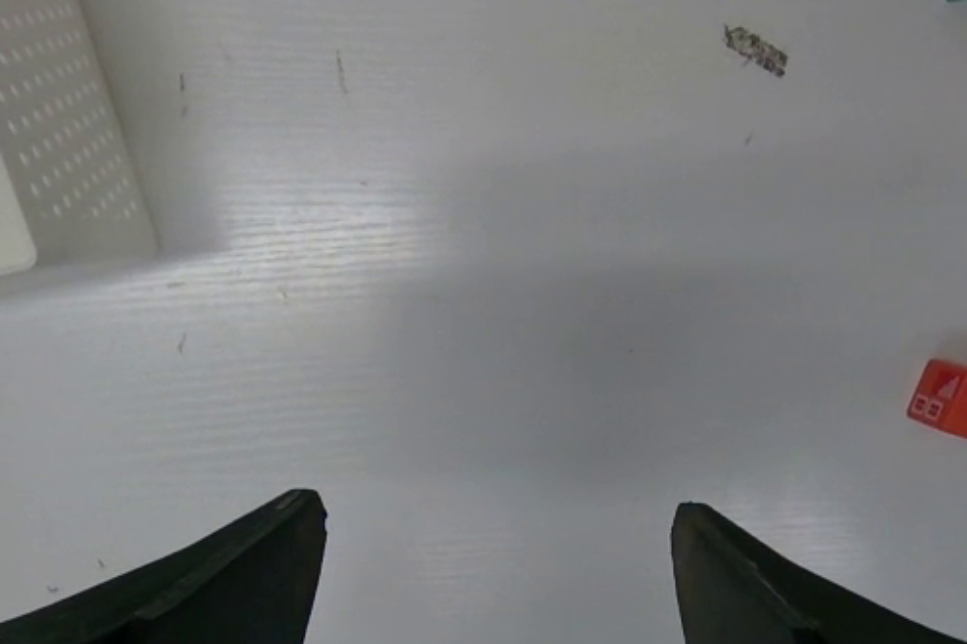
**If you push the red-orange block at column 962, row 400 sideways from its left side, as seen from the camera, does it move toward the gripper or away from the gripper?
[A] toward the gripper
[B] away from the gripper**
[B]

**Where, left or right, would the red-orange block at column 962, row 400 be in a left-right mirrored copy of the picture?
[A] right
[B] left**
[B]

